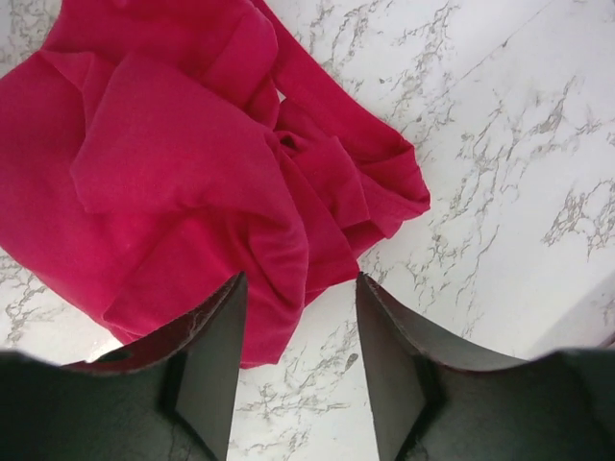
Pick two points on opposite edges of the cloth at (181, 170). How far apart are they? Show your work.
True size ≈ 19.3 cm
Opposite edges: (61, 296), (300, 47)
Size in pixels = √((300 − 61)² + (296 − 47)²) = 345 px
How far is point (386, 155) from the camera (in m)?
0.244
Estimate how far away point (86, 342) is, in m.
0.236
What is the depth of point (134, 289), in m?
0.189
